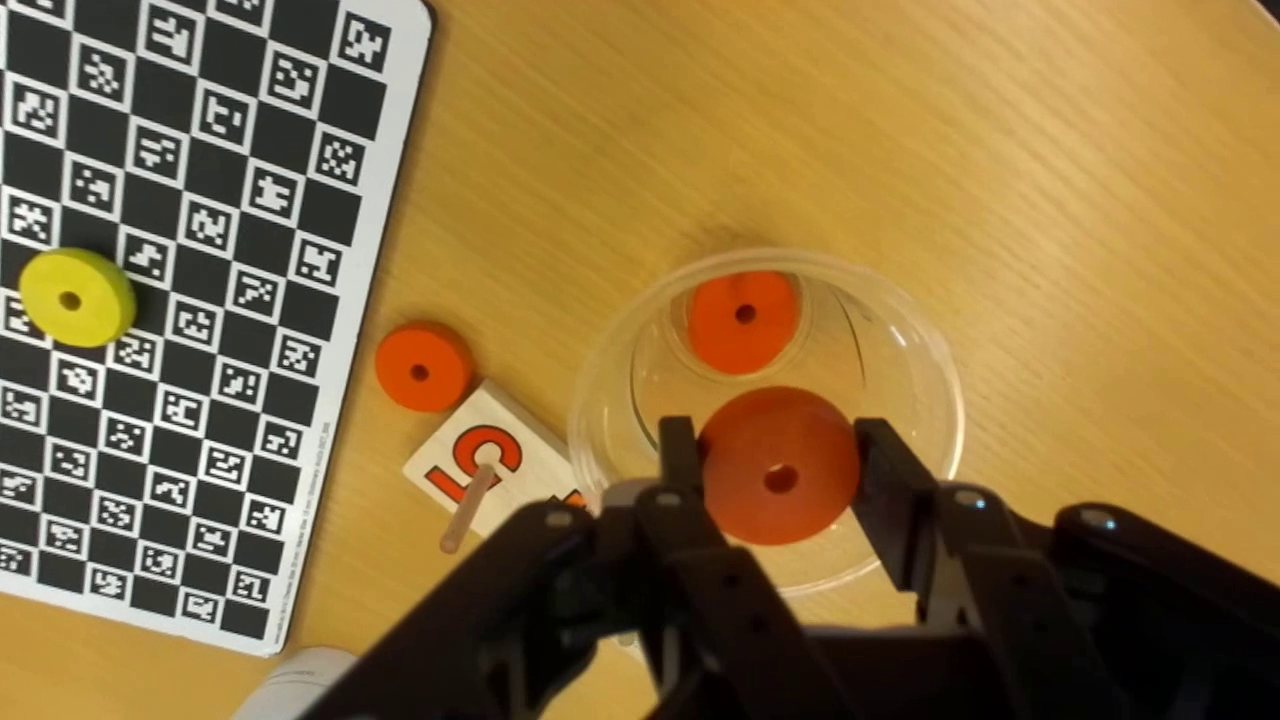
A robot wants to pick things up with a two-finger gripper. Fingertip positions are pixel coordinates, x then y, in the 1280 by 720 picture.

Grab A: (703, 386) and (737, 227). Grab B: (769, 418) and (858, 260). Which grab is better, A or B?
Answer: A

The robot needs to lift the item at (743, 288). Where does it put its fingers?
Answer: [[698, 385], [788, 225]]

